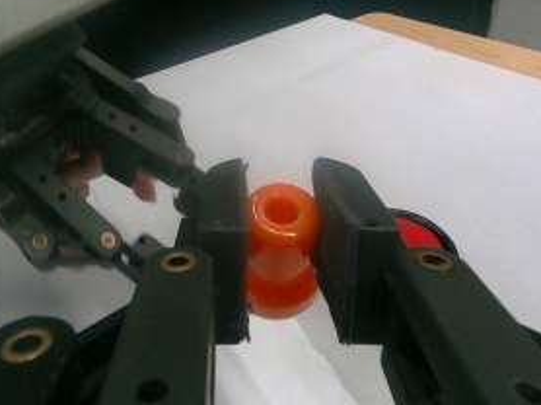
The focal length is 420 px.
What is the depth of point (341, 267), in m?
0.080
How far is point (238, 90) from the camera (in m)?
0.457
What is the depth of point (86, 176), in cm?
21.6
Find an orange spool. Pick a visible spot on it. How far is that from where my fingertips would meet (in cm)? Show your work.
Where the fingertips would meet: at (276, 195), depth ~ 11.2 cm
Orange spool: at (285, 215), depth ~ 9.7 cm
Ahead = object depth - fingertip depth = 9.7 - 11.2 = -1.5 cm
Right of the fingertips ~ 0.1 cm
Down from the fingertips ~ 0.4 cm
Total distance = sqrt(ahead**2 + right**2 + down**2) = sqrt((-1.5)**2 + 0.1**2 + 0.4**2) = 1.6 cm
